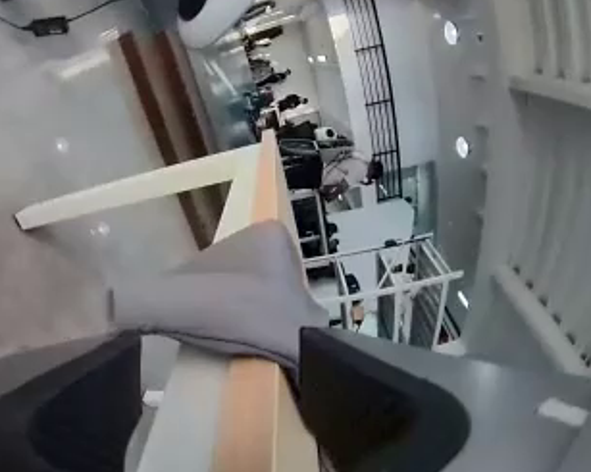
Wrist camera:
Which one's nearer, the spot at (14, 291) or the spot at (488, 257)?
the spot at (14, 291)
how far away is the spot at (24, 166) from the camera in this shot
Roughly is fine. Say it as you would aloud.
sixty-seven centimetres
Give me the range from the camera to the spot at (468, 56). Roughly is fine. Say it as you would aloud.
five hundred eighty-six centimetres
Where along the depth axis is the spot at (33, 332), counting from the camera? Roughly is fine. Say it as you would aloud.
sixty-six centimetres
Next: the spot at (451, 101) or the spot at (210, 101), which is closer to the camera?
the spot at (210, 101)
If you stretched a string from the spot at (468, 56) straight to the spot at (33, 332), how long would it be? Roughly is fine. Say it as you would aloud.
eight hundred forty-one centimetres
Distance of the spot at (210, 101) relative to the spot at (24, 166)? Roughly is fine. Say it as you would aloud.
one hundred seventy-four centimetres
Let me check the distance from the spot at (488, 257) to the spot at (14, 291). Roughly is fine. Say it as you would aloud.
three hundred eighty-seven centimetres
